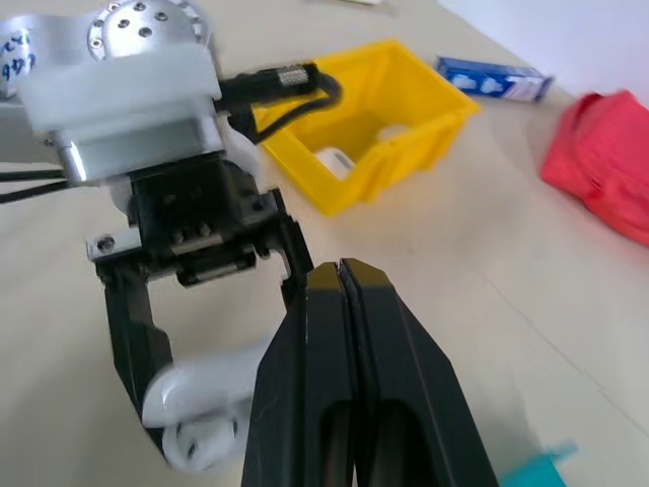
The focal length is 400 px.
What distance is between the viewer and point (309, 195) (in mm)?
349

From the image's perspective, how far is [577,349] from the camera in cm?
33.7

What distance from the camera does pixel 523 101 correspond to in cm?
56.6

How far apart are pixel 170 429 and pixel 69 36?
146mm

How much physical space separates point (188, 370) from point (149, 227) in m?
0.050

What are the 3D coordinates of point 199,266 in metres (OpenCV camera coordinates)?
(-0.049, 0.010, 0.163)

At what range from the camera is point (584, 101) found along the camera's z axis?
49.8cm

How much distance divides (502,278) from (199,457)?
315 millimetres

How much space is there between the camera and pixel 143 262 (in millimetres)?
153

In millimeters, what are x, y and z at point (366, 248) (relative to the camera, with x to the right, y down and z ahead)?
(40, 7, 347)

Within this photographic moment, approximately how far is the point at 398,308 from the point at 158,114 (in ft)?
0.280

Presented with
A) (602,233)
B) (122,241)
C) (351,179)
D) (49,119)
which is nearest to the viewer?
(49,119)

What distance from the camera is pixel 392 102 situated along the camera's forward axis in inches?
17.35

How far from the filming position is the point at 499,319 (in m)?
0.337

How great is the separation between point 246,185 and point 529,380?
274 mm

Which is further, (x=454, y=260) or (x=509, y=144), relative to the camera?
(x=509, y=144)

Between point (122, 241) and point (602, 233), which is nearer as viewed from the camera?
point (122, 241)

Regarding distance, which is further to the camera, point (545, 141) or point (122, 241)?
point (545, 141)

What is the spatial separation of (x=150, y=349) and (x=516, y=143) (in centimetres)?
49.8

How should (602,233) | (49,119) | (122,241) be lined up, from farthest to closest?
1. (602,233)
2. (122,241)
3. (49,119)

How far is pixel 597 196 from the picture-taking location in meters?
0.433

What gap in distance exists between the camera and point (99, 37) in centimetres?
14.9

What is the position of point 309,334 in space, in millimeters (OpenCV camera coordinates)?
(-2, 15, 64)
